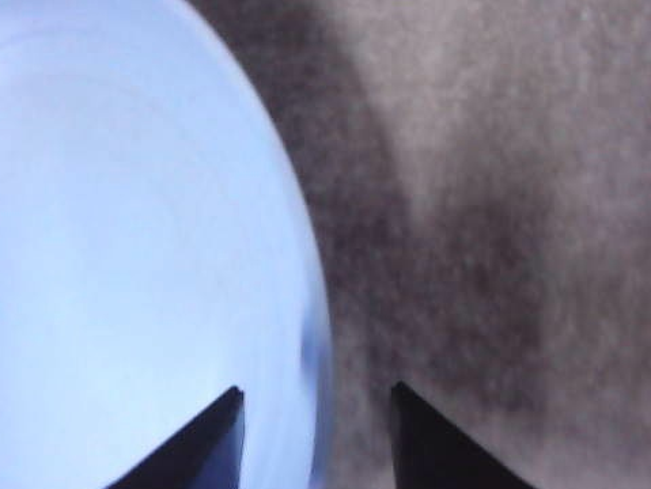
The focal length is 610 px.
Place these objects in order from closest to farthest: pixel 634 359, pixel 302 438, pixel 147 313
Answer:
pixel 634 359 → pixel 302 438 → pixel 147 313

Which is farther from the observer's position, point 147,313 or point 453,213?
point 147,313

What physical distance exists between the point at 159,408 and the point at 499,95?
0.113 m

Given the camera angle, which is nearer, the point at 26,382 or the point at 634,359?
the point at 634,359

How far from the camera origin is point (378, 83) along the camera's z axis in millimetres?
136

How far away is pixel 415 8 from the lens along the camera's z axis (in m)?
0.132

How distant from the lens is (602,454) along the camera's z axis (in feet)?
0.386

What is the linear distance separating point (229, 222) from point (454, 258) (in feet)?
0.181

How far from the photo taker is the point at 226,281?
151mm

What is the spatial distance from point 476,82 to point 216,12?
0.068m

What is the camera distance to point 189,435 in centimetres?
9.9

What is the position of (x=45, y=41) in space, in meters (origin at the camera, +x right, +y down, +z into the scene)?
(-0.075, -0.054, 0.166)

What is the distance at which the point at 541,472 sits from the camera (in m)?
0.122

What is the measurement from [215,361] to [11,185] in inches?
3.28

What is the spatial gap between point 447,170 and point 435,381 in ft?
0.147

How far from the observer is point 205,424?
10.3cm

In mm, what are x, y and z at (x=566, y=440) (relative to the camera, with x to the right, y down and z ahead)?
(47, 38, 120)

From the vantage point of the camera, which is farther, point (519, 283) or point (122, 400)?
point (122, 400)

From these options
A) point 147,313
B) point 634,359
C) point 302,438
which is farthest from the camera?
point 147,313

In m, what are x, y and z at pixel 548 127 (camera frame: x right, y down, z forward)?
(0.043, -0.023, 0.121)

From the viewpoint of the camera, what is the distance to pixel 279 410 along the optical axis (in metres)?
0.144

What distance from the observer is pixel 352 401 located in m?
0.140

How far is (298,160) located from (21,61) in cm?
8.9
